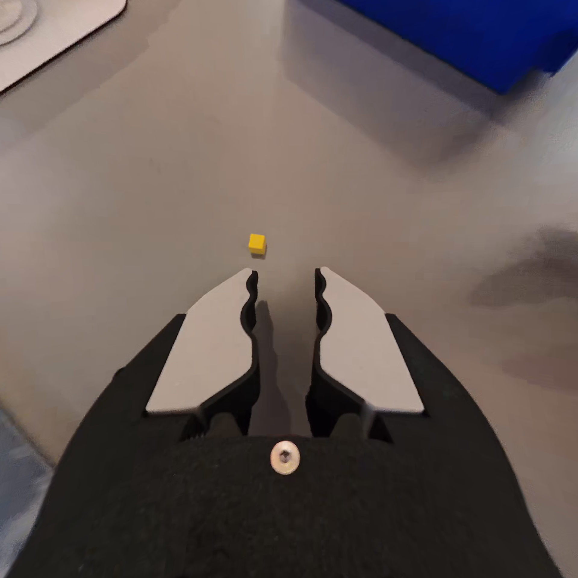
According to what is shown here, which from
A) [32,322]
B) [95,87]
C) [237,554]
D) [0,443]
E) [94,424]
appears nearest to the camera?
[237,554]

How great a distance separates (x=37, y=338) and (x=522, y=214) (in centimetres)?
35.8

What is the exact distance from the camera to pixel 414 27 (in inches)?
8.56

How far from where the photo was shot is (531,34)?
0.17 m

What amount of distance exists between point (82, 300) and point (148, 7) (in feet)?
1.02

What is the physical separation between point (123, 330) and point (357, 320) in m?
0.16

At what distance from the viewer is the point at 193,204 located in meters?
0.19

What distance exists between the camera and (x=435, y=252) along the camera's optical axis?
176 mm

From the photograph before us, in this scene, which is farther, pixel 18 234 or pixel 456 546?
pixel 18 234

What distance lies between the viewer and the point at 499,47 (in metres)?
0.19

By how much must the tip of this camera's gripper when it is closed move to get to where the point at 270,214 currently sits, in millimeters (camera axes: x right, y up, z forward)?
(-13, 48, 44)

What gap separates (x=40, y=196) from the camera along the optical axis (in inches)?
7.70

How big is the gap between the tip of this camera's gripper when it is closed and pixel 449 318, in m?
0.12

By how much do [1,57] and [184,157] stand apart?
21.9cm

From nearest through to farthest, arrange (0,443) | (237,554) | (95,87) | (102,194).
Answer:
(237,554) < (0,443) < (102,194) < (95,87)

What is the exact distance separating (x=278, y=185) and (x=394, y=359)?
0.16m

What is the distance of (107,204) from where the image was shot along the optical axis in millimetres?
192

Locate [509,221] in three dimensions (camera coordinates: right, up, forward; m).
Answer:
(0.164, 0.050, 0.180)

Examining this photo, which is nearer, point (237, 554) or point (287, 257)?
point (237, 554)

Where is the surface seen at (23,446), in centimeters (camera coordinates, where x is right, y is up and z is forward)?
(-15.8, -9.4, 14.4)

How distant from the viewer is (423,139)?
201mm

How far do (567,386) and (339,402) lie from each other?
18.0 centimetres

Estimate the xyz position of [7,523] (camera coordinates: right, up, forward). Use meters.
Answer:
(-0.131, -0.110, 0.113)

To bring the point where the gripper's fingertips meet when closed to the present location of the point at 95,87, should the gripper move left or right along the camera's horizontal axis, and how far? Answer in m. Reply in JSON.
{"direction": "left", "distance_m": 0.178}

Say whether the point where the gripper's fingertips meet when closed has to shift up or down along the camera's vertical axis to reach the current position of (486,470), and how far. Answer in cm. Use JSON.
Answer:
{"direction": "down", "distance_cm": 4.8}

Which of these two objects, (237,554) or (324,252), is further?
(324,252)

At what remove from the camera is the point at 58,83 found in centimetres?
22.7
